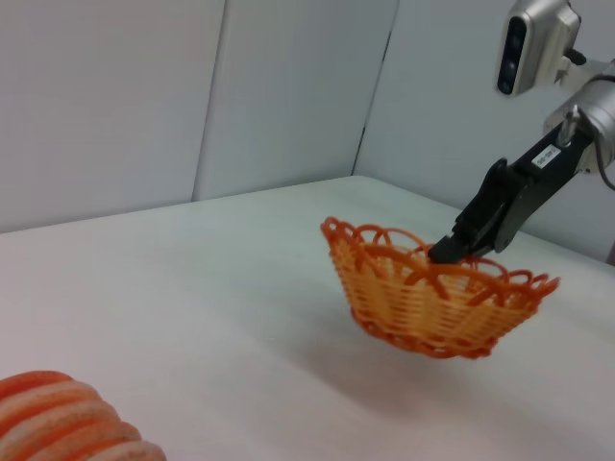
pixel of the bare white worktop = (193, 318)
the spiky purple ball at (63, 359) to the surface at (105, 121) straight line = not found
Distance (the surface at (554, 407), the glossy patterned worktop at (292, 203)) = not in this picture
